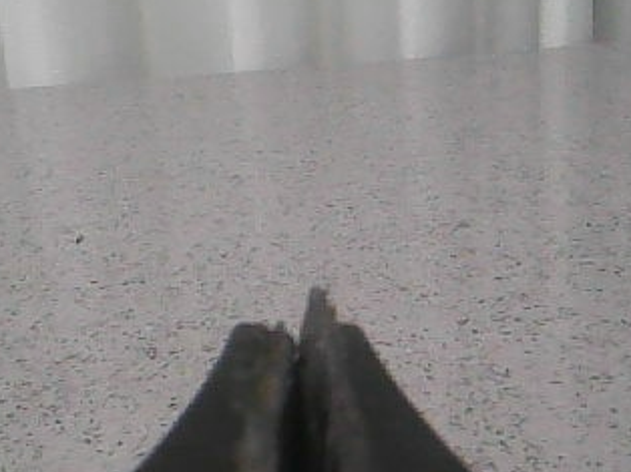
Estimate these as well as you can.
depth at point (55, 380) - 13 inches
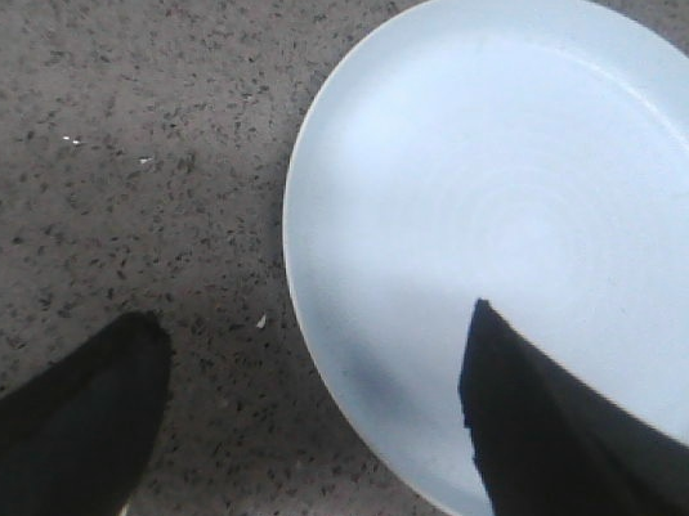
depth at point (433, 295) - 9 inches
